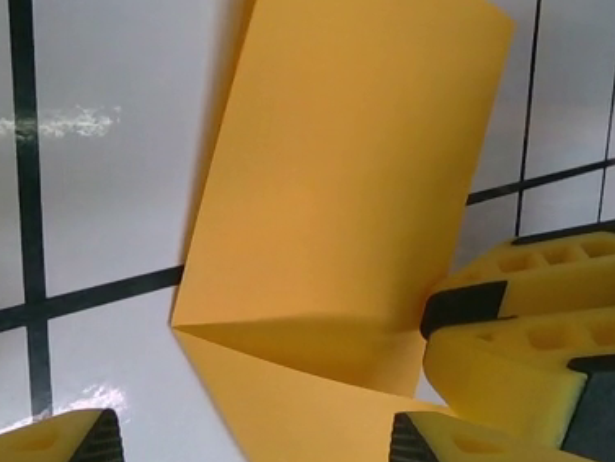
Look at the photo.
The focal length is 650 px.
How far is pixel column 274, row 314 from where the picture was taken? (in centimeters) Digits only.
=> 15.4
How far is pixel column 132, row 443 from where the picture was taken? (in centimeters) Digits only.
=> 13.0
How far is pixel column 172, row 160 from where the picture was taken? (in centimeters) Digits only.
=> 12.5
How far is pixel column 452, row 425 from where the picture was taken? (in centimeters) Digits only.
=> 8.6
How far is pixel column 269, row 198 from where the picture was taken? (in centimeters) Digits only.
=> 14.7
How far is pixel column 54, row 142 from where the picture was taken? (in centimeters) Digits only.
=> 10.5
